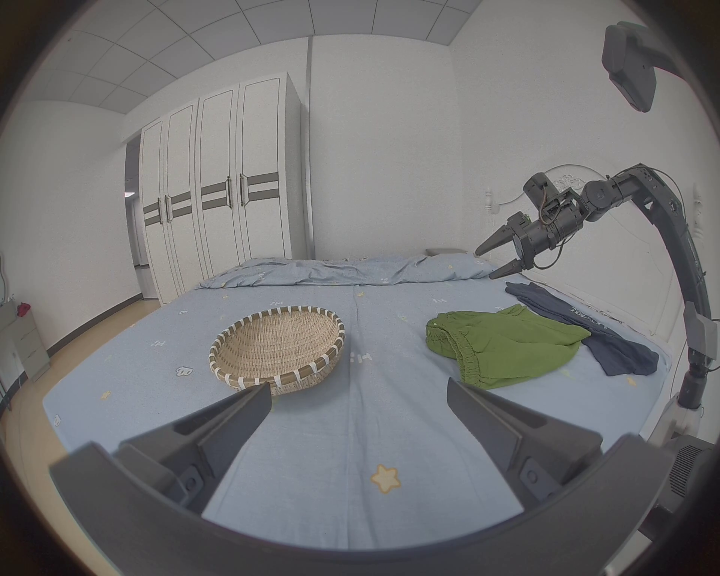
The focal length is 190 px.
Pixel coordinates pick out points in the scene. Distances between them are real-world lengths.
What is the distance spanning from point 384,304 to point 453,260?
59.3 cm

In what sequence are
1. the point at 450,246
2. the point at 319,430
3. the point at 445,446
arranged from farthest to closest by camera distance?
the point at 450,246, the point at 319,430, the point at 445,446

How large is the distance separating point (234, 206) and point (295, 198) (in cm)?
49.1

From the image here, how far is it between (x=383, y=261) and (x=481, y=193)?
117.9 centimetres

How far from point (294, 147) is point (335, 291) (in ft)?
4.517

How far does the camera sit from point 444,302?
0.680m

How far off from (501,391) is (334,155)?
6.635ft

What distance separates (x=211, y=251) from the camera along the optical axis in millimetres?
1335

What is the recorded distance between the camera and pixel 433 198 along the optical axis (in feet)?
5.827

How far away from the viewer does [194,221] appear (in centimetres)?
123.8

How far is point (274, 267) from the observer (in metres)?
0.985

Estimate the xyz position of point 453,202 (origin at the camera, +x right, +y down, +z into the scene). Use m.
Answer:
(0.967, -0.890, 1.793)

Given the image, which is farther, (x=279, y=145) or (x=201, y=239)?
(x=201, y=239)

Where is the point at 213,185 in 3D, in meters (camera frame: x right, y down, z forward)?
(-1.127, -0.790, 1.167)

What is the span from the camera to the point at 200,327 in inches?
20.43

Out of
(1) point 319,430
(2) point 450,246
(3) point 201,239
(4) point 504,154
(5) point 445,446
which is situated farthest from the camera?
(2) point 450,246

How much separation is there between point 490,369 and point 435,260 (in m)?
0.827

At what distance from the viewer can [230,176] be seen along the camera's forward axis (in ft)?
3.806

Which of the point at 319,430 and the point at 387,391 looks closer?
the point at 319,430

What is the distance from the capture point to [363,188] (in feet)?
5.674

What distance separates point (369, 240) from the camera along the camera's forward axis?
1.890 meters

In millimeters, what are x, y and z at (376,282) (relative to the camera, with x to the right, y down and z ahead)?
(76, -25, 882)
